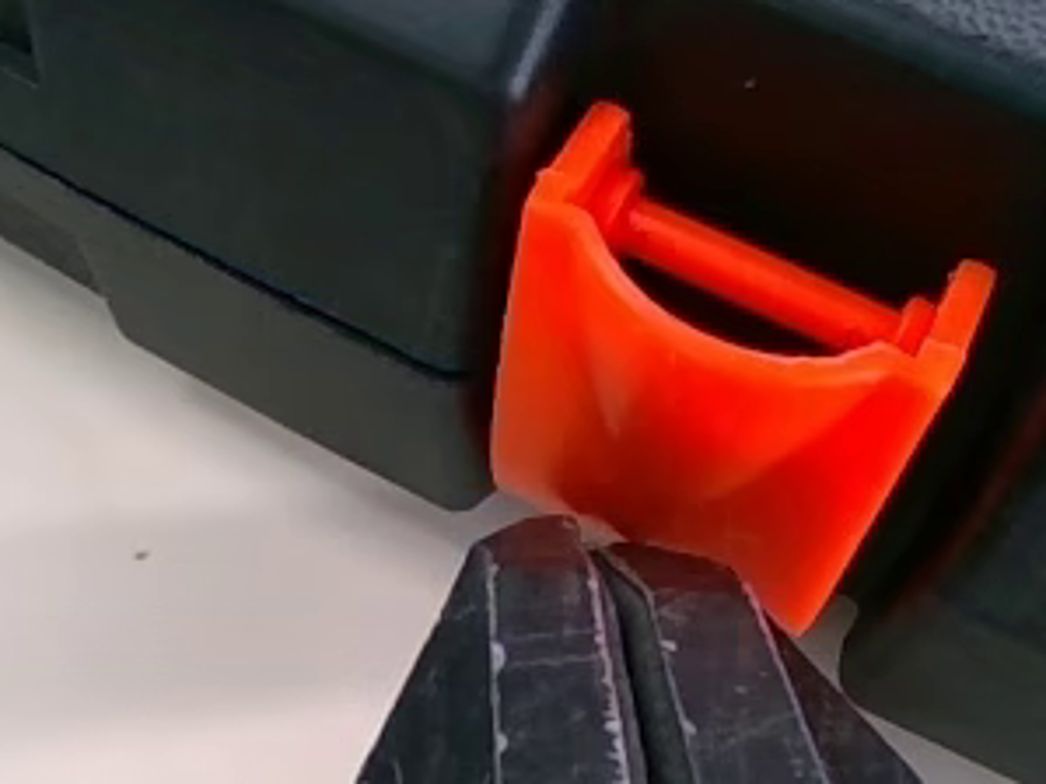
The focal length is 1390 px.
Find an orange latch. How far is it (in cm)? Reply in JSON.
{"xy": [736, 400], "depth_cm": 8.3}
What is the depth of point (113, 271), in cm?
12.2
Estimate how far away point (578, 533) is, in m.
0.096
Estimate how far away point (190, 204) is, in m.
0.104
